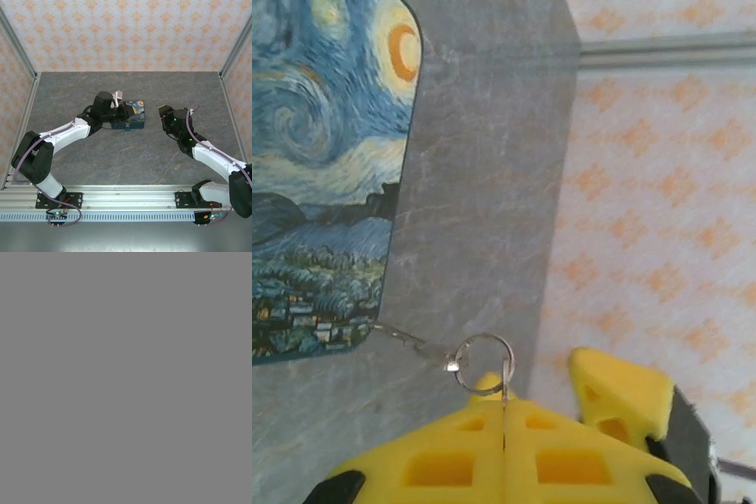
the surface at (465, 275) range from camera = 40.1 centimeters
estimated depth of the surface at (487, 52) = 39.2 centimeters
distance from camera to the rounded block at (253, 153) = 11.4 centimeters
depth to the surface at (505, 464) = 6.5 centimeters
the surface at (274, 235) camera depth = 12.2 centimeters
